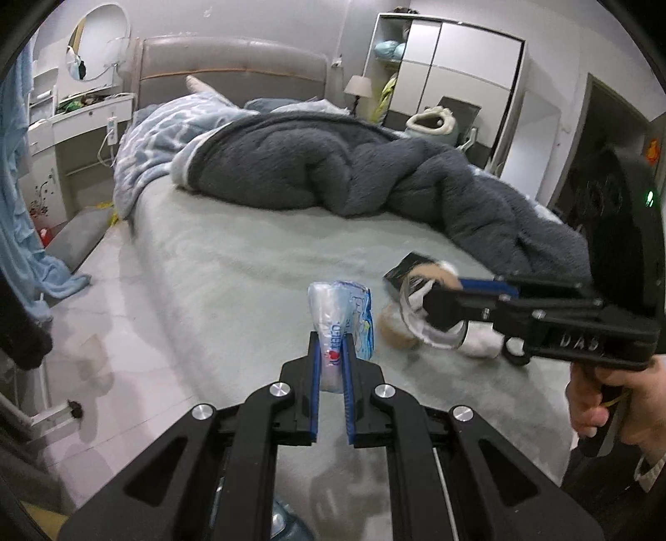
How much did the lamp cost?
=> Can't tell from the photo.
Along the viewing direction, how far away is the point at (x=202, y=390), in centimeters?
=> 24.1
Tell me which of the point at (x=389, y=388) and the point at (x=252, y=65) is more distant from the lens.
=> point at (x=252, y=65)
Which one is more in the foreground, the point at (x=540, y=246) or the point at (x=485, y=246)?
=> point at (x=540, y=246)
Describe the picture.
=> A gripper holds a small plastic package over a bed with rumpled blankets, while a hand holds another gripper device at the right, in a bedroom with a vanity and a wardrobe.
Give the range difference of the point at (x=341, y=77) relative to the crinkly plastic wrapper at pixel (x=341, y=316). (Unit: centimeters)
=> 173.5
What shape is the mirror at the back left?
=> The mirror is rounded, roughly oval.
